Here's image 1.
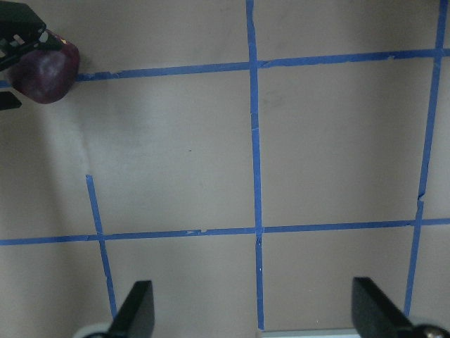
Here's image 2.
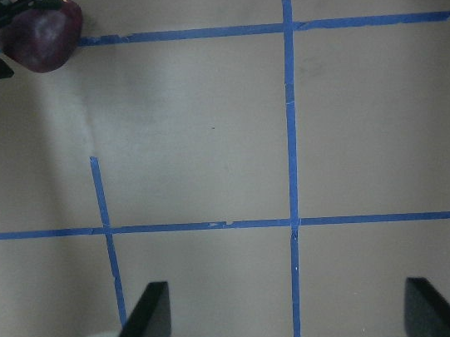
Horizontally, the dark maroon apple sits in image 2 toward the left.
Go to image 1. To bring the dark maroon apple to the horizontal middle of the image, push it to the right.
